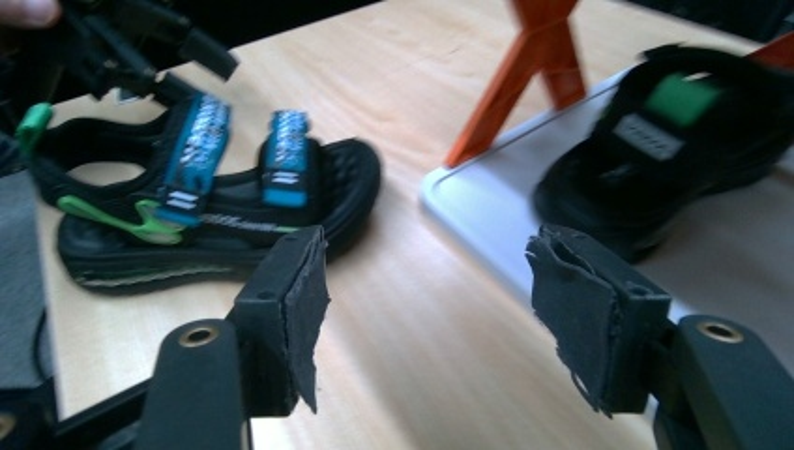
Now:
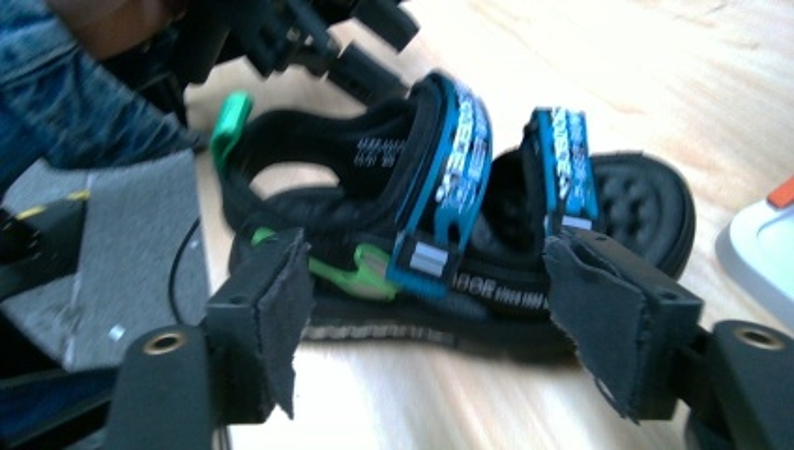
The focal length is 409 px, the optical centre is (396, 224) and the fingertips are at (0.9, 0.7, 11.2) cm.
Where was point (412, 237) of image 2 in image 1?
[170, 187]
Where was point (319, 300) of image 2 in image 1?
[125, 253]
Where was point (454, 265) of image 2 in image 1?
[200, 202]
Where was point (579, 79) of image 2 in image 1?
[356, 99]
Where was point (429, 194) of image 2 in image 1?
[177, 159]
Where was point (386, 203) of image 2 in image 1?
[151, 170]
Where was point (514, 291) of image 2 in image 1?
[255, 222]
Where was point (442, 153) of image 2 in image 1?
[185, 135]
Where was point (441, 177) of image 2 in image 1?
[184, 149]
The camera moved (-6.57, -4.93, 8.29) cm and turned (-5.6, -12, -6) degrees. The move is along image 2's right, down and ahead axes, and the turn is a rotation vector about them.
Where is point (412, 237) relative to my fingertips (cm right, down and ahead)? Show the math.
Match in image 1: (170, 187)
Lens distortion: small
With the camera's turn undone = (170, 187) rotated by (5.6, 12, 6) degrees = (276, 133)
Parallax in x = 276 - 412 = -136 px
Pixels from centre = 276 - 396 = -120 px
Depth = (focal length * move right - pixels from centre * move ahead) / parallax = (409 * (-6.57) - (-120) * 8.29) / (-136) = (-2687.13 - (-994.8)) / (-136) = -1692.33 / (-136) = 12.4 cm
Right of the camera = (x - centre x) * depth / focal length = (412 - 396) * 12.4 / 409 = 0.5 cm
Down from the camera = (y - centre y) * depth / focal length = (237 - 224) * 12.4 / 409 = 0.4 cm
From the fingertips = (right, down, depth) - fingertips = (0.5, 0.4, 12.4) - (0.9, 0.7, 11.2) = (-0.4, -0.3, 1.2) cm
Between the fingers? maybe
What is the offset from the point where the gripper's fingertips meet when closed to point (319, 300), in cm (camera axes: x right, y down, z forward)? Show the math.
Match in image 1: (125, 253)
Lens distortion: small
With the camera's turn undone = (125, 253) rotated by (5.6, 12, 6) degrees = (235, 191)
Parallax in y = 191 - 300 = -109 px
Pixels from centre = 191 - 224 = -33 px
Depth = (focal length * move down - pixels from centre * move ahead) / parallax = (409 * (-4.93) - (-33) * 8.29) / (-109) = (-2016.37 - (-273.57)) / (-109) = -1742.8 / (-109) = 16.0 cm
Right of the camera = (x - centre x) * depth / focal length = (319 - 396) * 16.0 / 409 = -3.0 cm
Down from the camera = (y - centre y) * depth / focal length = (300 - 224) * 16.0 / 409 = 3.0 cm
From the fingertips = (right, down, depth) - fingertips = (-3.0, 3.0, 16.0) - (0.9, 0.7, 11.2) = (-3.9, 2.3, 4.8) cm
Between the fingers? no
